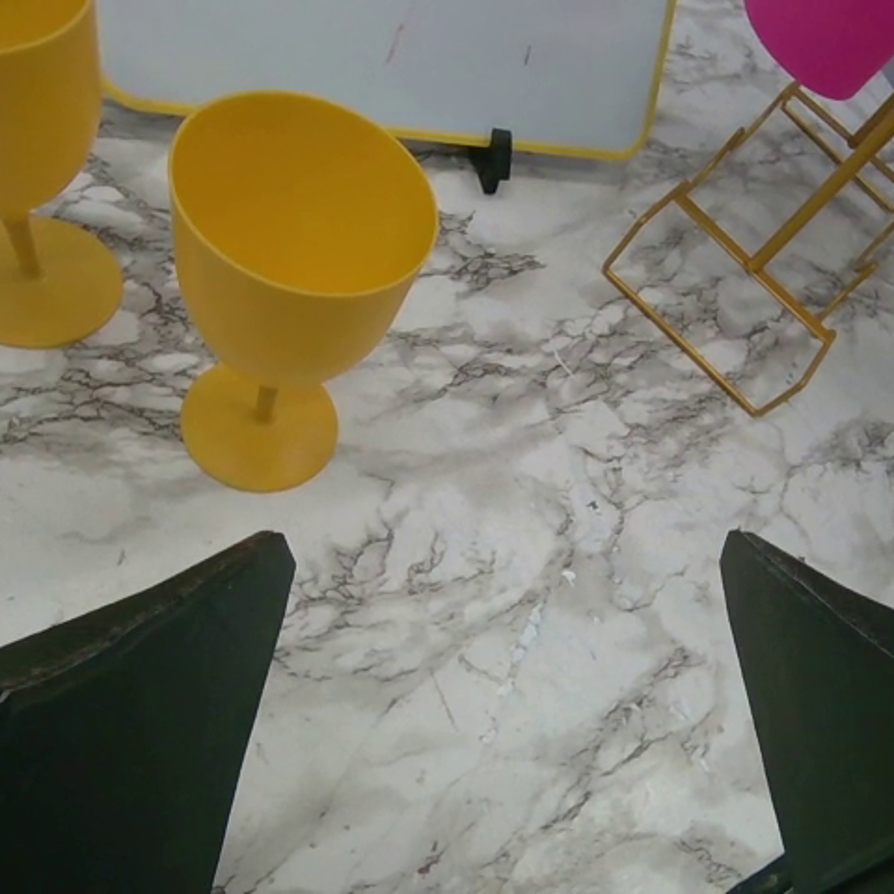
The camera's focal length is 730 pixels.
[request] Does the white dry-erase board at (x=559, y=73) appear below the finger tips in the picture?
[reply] no
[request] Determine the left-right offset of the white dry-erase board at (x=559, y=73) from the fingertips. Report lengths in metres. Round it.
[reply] 0.02 m right
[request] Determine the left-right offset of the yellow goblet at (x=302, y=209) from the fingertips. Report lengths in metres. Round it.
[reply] 0.08 m left
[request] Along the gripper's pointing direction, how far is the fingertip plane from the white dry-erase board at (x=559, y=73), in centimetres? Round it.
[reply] 42 cm
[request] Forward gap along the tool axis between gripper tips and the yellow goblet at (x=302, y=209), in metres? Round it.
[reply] 0.17 m
